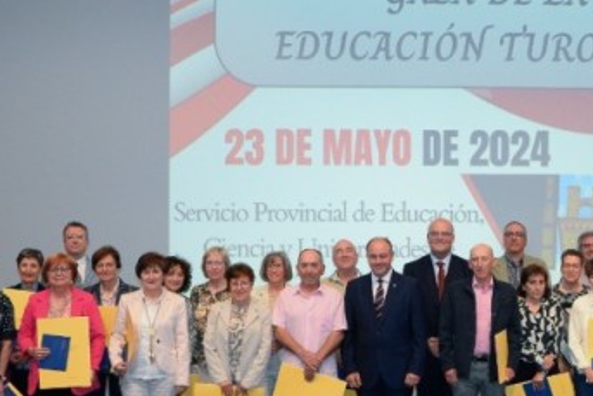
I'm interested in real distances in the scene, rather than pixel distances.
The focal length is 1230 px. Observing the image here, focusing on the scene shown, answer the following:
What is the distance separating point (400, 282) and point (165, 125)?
7.05ft

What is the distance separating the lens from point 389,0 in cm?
784

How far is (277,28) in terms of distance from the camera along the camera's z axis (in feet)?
26.0

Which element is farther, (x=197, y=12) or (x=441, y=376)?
(x=197, y=12)

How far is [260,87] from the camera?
7.91 m

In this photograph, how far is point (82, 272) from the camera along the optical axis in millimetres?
7298

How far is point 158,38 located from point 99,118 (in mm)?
627

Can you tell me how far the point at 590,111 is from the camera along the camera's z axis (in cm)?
770

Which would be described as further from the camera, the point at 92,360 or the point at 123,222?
the point at 123,222

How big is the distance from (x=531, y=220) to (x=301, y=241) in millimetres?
1458

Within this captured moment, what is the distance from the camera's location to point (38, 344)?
21.2 ft

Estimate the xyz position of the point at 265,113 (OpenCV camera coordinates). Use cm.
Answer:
(-19, -53, 789)

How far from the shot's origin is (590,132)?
769 centimetres

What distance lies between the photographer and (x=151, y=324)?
6510 millimetres

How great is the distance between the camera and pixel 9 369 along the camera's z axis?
21.8 ft

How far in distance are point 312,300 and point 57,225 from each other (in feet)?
7.09

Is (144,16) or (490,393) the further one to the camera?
(144,16)

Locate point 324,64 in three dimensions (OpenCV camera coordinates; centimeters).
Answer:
(18, -84, 786)

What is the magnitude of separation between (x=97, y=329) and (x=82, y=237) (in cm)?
73

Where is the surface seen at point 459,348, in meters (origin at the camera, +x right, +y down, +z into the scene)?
(0.86, 0.80, 6.48)

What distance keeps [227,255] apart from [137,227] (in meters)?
0.74
